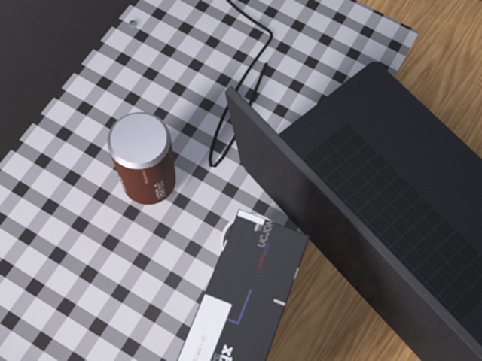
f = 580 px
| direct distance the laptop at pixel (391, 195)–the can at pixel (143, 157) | 31.1 centimeters. |
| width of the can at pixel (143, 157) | 6.3 centimeters. |
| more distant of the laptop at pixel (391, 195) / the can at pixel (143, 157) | The laptop. |
